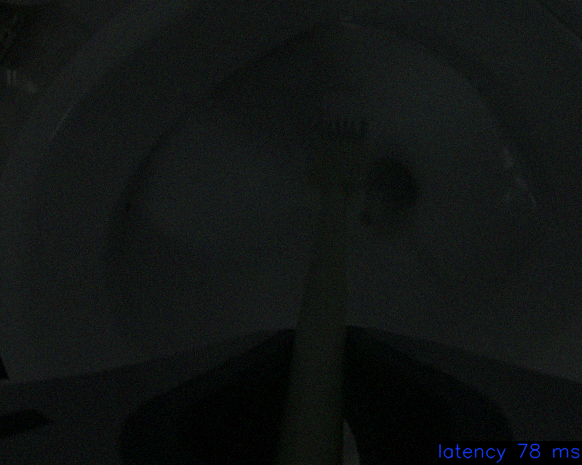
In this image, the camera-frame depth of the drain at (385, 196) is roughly 13.7 in.
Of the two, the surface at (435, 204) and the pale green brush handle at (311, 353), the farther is the surface at (435, 204).
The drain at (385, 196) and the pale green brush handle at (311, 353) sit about 11.0 in from each other.
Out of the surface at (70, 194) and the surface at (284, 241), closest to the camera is the surface at (70, 194).
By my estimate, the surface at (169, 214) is 11.9 in from the camera.
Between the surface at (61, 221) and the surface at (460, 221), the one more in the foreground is the surface at (61, 221).
